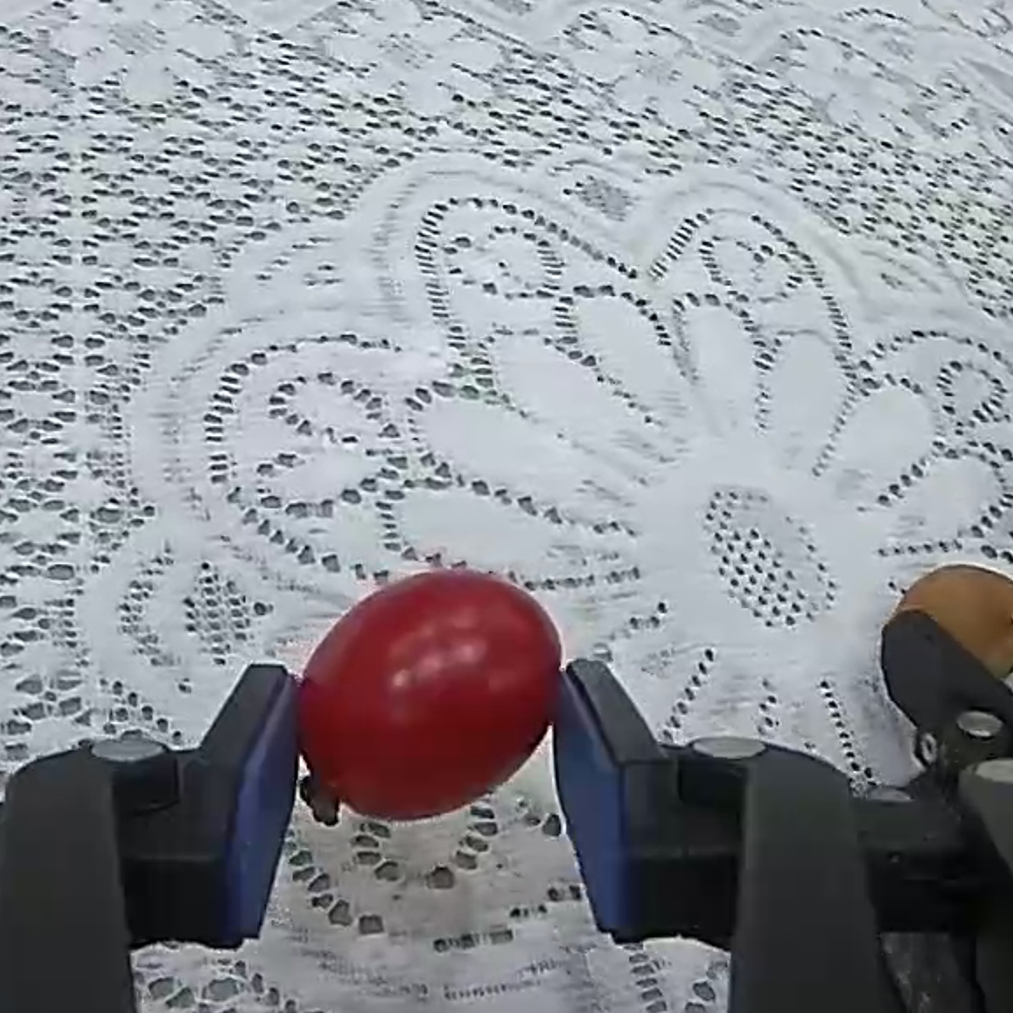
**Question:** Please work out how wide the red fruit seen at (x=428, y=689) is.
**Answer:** 3.3 centimeters

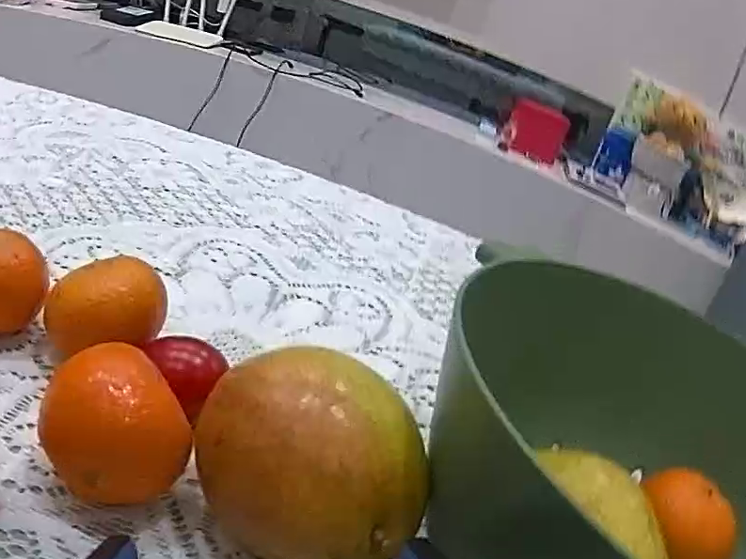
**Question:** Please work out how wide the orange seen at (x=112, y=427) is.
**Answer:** 4.0 centimeters

